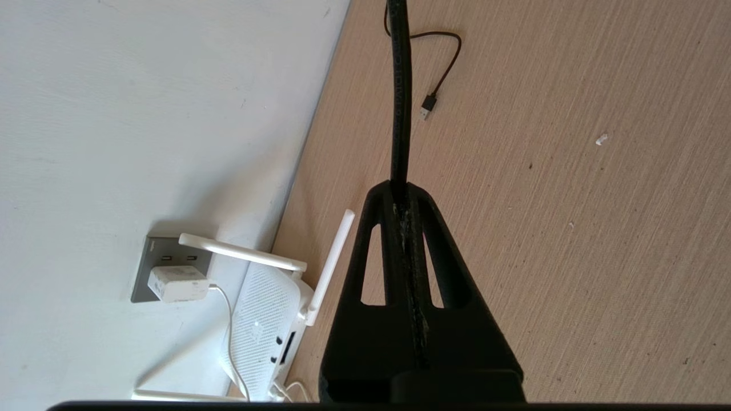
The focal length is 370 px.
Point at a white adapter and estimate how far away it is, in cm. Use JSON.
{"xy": [177, 283], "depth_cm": 43.3}
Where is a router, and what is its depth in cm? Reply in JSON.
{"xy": [262, 330], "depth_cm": 50.7}
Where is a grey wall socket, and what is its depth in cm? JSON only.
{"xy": [143, 274], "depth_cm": 43.9}
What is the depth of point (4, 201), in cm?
33.2
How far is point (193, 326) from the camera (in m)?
0.52
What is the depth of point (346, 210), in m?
0.49
